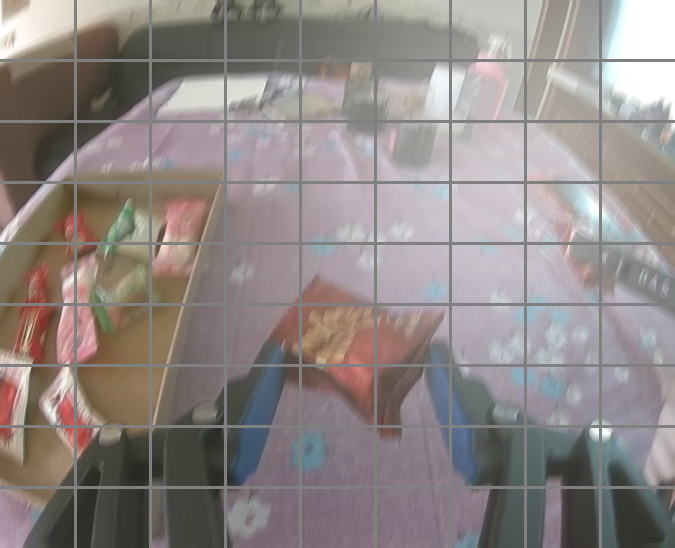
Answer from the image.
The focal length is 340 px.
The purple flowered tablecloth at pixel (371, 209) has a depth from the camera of 0.33 metres.
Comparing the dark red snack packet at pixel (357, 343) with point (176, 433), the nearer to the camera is point (176, 433).
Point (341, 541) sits 0.13 metres from the camera.
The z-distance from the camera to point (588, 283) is 0.19 metres.
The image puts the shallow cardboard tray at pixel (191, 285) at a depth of 0.20 metres.
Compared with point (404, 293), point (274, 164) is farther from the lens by 0.11 metres.
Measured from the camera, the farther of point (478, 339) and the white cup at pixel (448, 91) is the white cup at pixel (448, 91).
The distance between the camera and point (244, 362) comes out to 0.21 metres.
